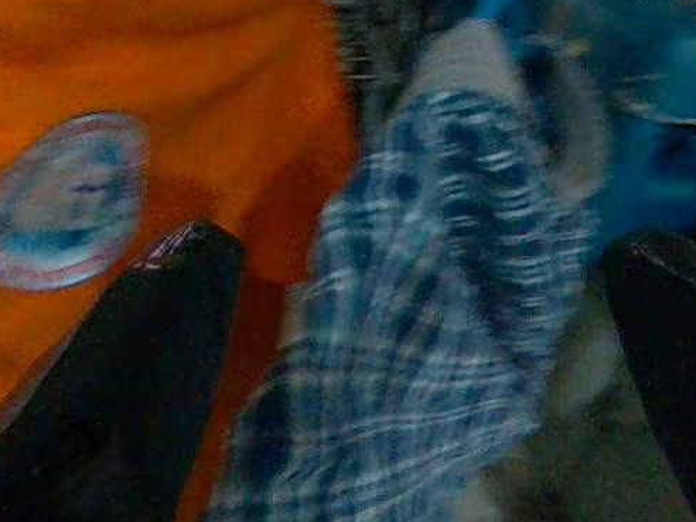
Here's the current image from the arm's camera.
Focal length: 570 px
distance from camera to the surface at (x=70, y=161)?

9.3 inches

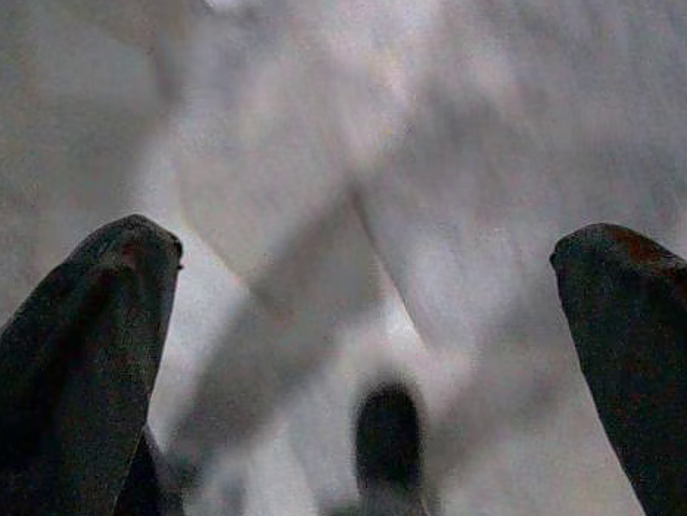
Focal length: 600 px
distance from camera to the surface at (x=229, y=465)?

25.8 inches

